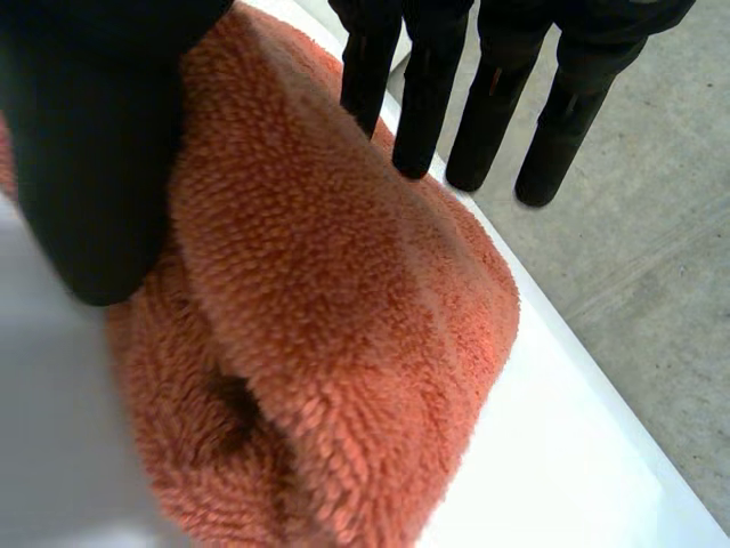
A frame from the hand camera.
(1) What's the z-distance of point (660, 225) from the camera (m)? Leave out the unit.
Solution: 0.569
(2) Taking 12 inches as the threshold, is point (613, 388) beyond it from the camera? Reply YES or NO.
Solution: YES.
